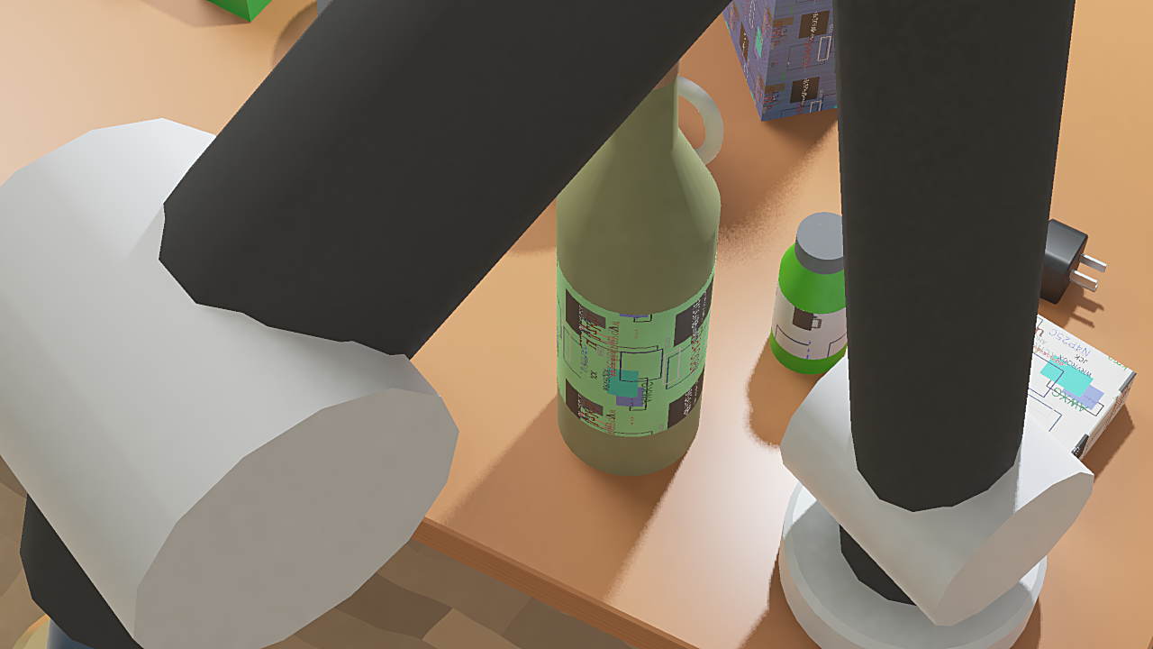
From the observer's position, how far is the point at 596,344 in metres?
1.043

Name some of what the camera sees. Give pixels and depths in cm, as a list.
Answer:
- plug [1066, 261]: 117.1 cm

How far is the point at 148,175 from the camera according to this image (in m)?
0.565

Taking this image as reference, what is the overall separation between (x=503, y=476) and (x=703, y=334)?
0.144 meters

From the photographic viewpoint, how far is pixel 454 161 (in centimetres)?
52.9

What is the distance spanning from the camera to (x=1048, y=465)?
3.195ft

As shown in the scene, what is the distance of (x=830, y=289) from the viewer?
111.3 centimetres

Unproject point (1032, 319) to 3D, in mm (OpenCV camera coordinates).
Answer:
(180, -2, 859)

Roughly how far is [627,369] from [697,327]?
0.129 ft

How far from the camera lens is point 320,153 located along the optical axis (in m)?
0.530

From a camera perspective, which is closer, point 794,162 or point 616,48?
point 616,48

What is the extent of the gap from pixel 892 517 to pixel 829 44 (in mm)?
344

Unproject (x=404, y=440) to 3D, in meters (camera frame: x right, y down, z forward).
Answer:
(-0.044, 0.030, 0.561)

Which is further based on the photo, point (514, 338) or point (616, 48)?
point (514, 338)

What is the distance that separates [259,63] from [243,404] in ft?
2.615

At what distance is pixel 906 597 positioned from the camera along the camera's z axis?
1.054 metres

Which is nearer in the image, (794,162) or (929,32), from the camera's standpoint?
(929,32)

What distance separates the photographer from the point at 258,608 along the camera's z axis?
1.882 feet
